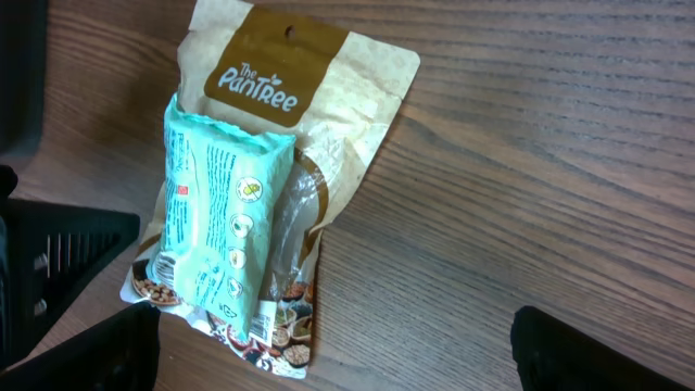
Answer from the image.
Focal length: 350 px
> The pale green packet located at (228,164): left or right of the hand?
Left.
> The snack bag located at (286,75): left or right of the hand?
Left.
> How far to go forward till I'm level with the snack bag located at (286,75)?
137 mm.
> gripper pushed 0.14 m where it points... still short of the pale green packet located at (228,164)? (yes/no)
No.
